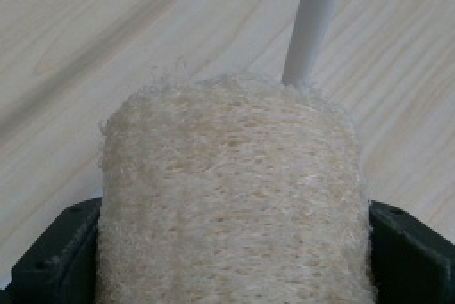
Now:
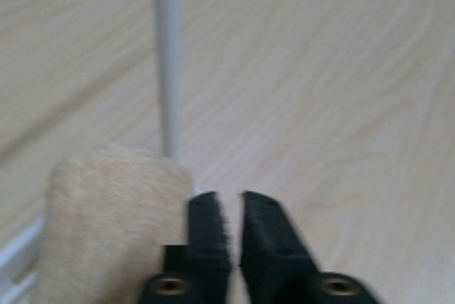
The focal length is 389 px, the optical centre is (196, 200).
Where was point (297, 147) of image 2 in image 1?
out of view
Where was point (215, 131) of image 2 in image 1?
[335, 63]
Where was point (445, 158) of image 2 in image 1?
out of view
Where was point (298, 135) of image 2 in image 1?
out of view
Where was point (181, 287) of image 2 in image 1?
on the gripper
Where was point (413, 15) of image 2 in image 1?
out of view
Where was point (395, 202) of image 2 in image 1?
out of view
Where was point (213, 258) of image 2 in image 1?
on the gripper
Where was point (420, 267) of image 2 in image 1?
out of view
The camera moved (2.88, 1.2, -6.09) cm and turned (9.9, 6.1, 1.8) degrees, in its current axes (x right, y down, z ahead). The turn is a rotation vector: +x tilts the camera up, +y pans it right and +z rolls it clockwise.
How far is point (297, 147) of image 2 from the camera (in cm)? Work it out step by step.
Same point in image 1: out of view, so can't triangulate
Depth ≈ 23.7 cm
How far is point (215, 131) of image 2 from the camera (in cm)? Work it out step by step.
Same point in image 1: (335, 63)
Lens distortion: small
Without the rotation = (335, 63) rotated by (-9.9, -6.1, -1.8) degrees = (282, 135)
Parallax in x = 282 − 215 = 67 px
Pixels from centre = 282 − 196 = 86 px
Depth = (focal length × move right − pixels from centre × move ahead) / parallax = (389 × 2.88 − 86 × (-6.09)) / 67 = (1120.32 − (-523.74)) / 67 = 1644.06 / 67 = 24.5 cm
